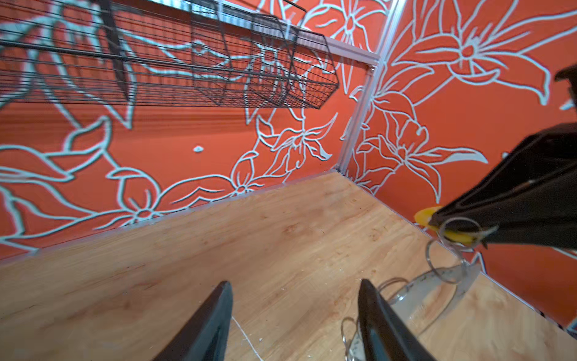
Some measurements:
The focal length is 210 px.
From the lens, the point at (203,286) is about 37 centimeters away.
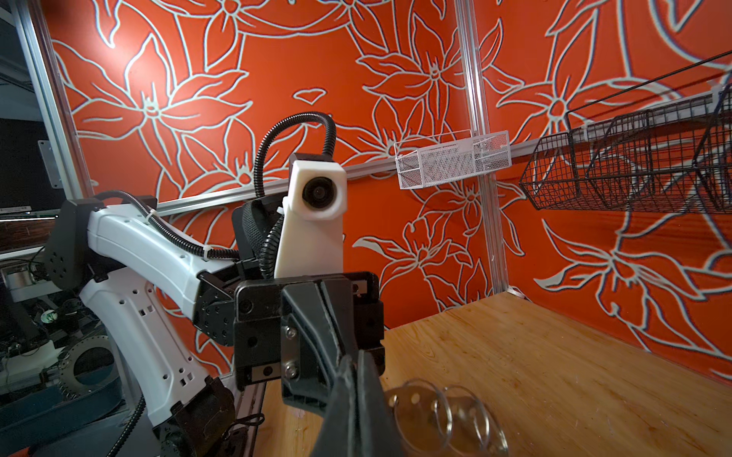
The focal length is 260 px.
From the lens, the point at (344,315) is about 14 centimeters away.
